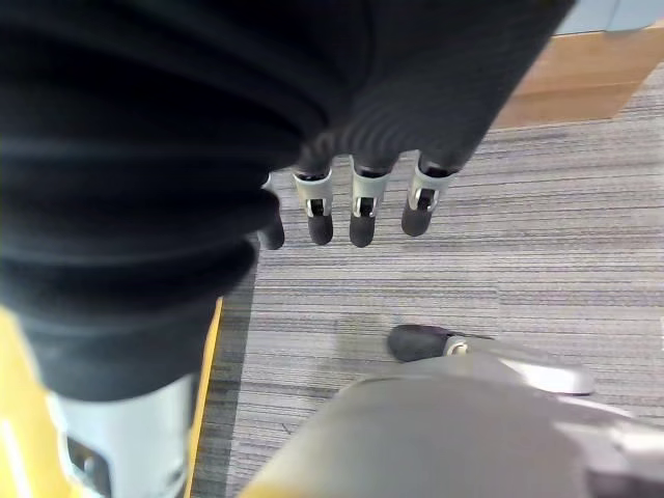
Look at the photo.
Operator: Need depth of the spot at pixel (x=463, y=323) from the camera.
(A) 15.8 in (B) 10.6 in (C) 7.1 in (D) 23.7 in
Robot: (D)
Operator: What is the distance between the camera and the spot at pixel (x=422, y=299)?
(A) 42.9 in (B) 24.7 in
Robot: (B)
Operator: What's the depth to the spot at pixel (x=347, y=53)?
(A) 1.2 in (B) 2.5 in (C) 0.6 in (D) 0.3 in
Robot: (B)
Operator: So which is further, the spot at pixel (x=240, y=66) or the spot at pixel (x=559, y=45)?
(A) the spot at pixel (x=240, y=66) (B) the spot at pixel (x=559, y=45)
Robot: (B)
